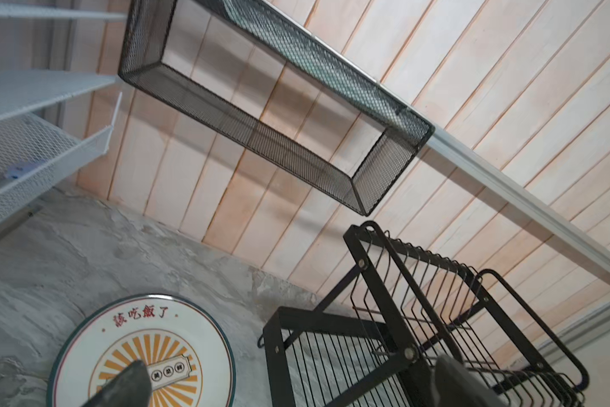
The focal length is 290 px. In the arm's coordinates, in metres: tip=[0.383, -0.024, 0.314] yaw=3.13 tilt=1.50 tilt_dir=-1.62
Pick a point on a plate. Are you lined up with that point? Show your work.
Plate: at (159, 329)
Spot straight below the gripper: below the image
Offset right in the image ~ -0.038 m
Offset up in the image ~ 0.203 m
Image right, in the arm's axes = (cos(yaw), sin(yaw)) = (cos(3.13), sin(3.13)) = (-1.000, 0.012)
Image up, in the arm's axes = (-sin(yaw), cos(yaw)) = (-0.012, -1.000)
Move = offset right * image right + offset up * image up = -0.038 * (-1.000, 0.012) + 0.203 * (-0.012, -1.000) = (0.036, -0.203) m
Goal = tip + move = (0.383, -0.024) + (0.036, -0.203) = (0.419, -0.227) m
Distance to move = sqrt(0.036**2 + (-0.203)**2) = 0.206 m
Lined up (within 0.02 m)? 0.206 >= 0.02, so no
